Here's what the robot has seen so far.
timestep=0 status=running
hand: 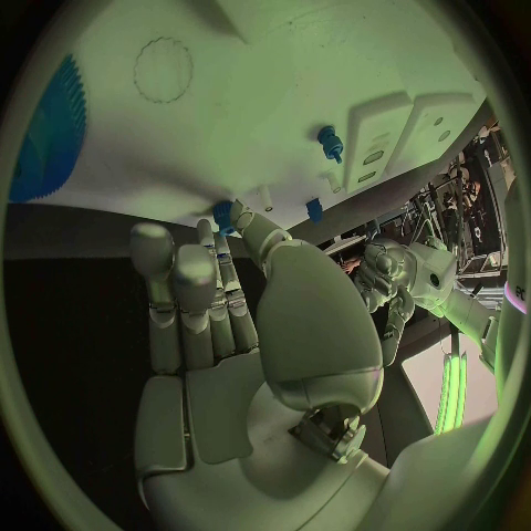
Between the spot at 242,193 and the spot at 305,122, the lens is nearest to the spot at 305,122.
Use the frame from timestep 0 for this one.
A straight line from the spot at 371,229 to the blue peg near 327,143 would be 1.442 m long.
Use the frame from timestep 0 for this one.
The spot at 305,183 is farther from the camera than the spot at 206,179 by 0.049 m.
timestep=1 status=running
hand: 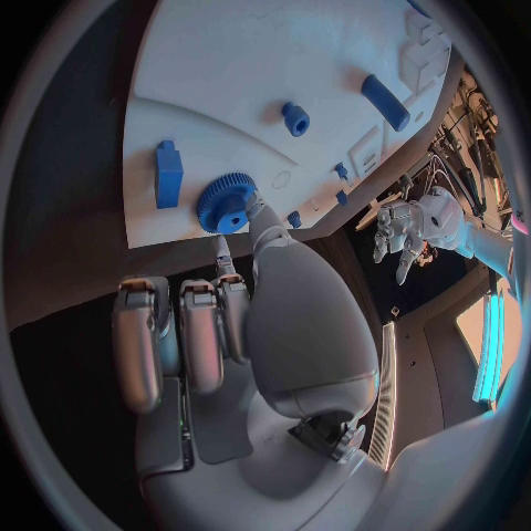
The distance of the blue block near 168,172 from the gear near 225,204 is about 0.062 m.
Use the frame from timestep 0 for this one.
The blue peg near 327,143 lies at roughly 0.081 m from the camera.
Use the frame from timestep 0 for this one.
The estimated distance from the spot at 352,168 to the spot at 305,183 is 0.051 m.
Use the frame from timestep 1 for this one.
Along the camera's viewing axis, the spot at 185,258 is 0.197 m out.
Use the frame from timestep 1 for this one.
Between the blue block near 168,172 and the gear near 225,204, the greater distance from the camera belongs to the gear.
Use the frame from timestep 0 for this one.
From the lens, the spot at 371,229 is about 1.134 m away.
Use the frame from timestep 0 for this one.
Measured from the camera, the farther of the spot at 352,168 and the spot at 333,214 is the spot at 333,214.
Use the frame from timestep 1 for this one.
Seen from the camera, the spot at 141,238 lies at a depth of 0.114 m.
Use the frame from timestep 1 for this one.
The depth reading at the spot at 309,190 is 0.204 m.
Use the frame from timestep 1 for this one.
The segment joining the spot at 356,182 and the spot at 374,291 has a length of 2.849 m.
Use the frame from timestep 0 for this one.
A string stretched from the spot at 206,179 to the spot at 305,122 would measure 0.073 m.
